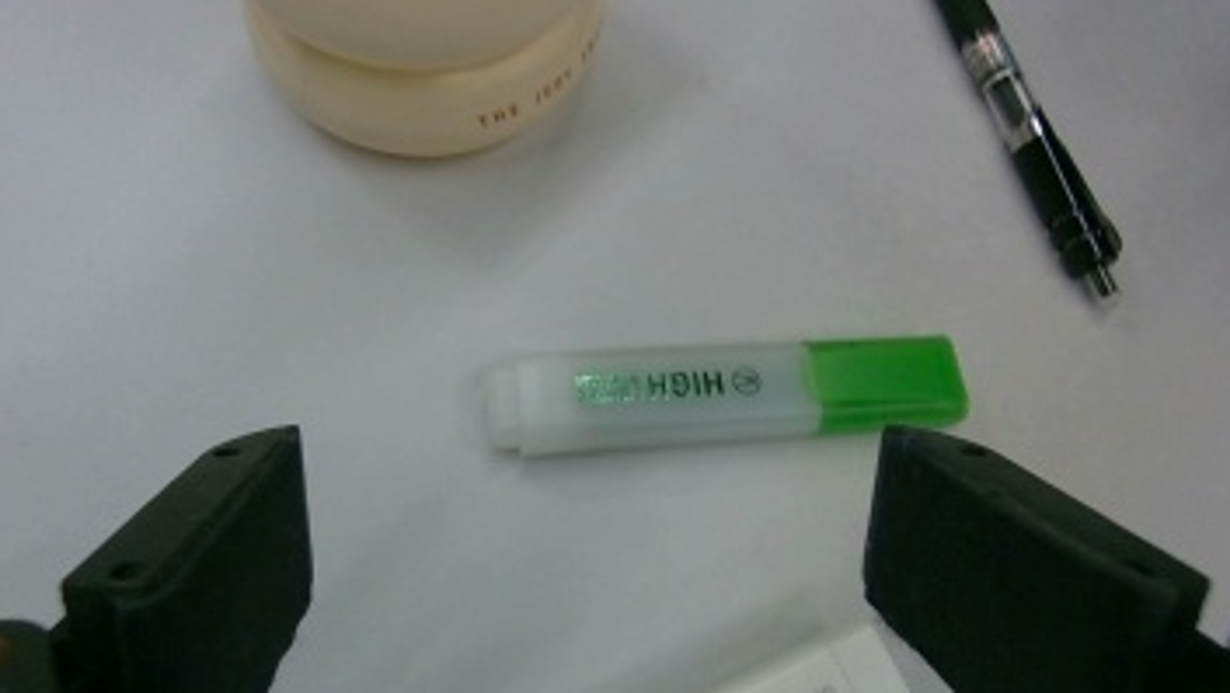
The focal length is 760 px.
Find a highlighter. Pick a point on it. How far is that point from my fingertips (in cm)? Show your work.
Where the fingertips would meet: pixel (593, 464), depth ≈ 11.4 cm
Highlighter: pixel (726, 395), depth ≈ 18.5 cm
Forward = object depth - fingertip depth = 18.5 - 11.4 = 7.1 cm
Right of the fingertips ≈ 3.9 cm
Down from the fingertips ≈ -1.2 cm
Total distance = √(forward² + right² + down²) = √(7.1² + 3.9² + (-1.2)²) = 8.2 cm
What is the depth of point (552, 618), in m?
0.178
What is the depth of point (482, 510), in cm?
18.7
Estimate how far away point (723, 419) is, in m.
0.185
